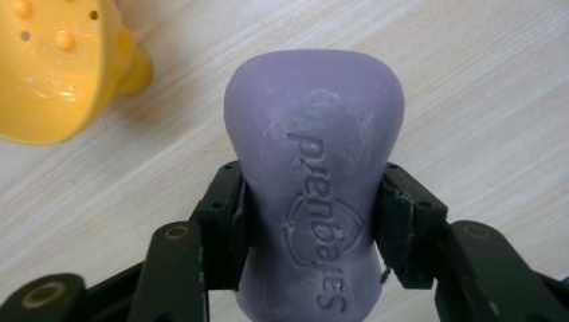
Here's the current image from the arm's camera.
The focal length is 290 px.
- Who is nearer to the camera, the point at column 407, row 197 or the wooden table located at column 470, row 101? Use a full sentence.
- For the point at column 407, row 197 versus the wooden table located at column 470, row 101, closer to the camera is the point at column 407, row 197.
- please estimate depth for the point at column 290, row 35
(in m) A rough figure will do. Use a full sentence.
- The camera sees the point at column 290, row 35 at a depth of 0.16 m.
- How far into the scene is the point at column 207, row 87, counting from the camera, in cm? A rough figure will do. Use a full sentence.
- In this image, the depth of the point at column 207, row 87 is roughly 16 cm.
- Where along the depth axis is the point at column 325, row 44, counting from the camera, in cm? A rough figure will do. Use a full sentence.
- The depth of the point at column 325, row 44 is 16 cm.
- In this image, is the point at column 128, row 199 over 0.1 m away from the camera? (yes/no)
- yes
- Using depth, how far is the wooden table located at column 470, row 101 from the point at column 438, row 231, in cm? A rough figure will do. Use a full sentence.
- A string stretched from the wooden table located at column 470, row 101 to the point at column 438, row 231 would measure 13 cm.
